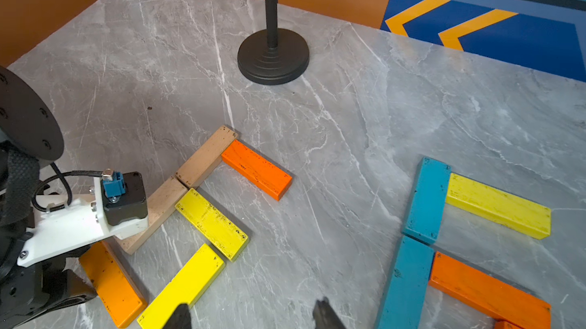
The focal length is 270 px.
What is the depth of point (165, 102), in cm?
42.2
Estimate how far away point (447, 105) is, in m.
0.37
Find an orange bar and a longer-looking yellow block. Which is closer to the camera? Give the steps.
Orange bar: at (479, 290), depth ≈ 24.2 cm
Longer-looking yellow block: at (204, 266), depth ≈ 27.7 cm
Compare the depths: 24.2 < 27.7
Closer: orange bar
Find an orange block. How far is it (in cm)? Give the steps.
Pixel: (266, 175)
Edges: (227, 148), (286, 189)
Apparent size = √((286 − 227)² + (189 − 148)²) = 72 px
True size ≈ 9.1 cm
Depth = focal length × true size / apparent size = 270 × 9.1 / 72 = 34.1 cm
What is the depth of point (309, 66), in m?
0.43
